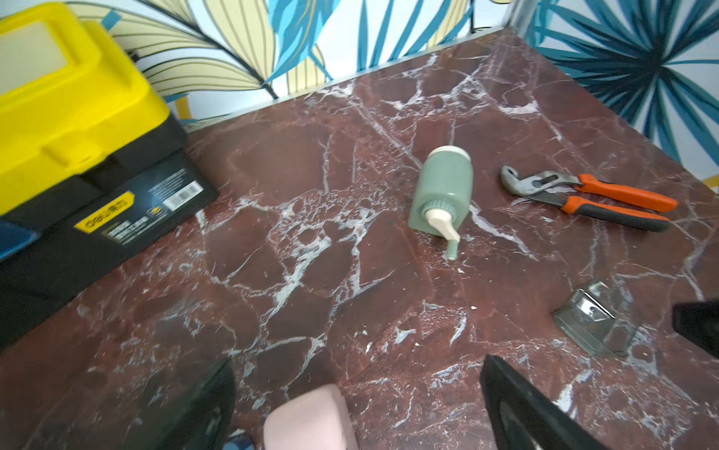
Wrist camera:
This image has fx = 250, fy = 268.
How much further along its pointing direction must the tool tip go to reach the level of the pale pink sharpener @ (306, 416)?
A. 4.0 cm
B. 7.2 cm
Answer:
A. 4.0 cm
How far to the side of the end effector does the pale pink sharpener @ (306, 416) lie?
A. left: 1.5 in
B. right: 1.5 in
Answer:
A. left: 1.5 in
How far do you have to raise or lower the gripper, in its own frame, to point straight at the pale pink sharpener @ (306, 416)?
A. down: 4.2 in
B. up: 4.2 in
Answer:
A. down: 4.2 in
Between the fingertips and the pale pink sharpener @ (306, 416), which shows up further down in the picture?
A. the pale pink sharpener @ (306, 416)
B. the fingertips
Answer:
A. the pale pink sharpener @ (306, 416)
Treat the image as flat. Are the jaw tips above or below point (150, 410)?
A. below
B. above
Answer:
B. above
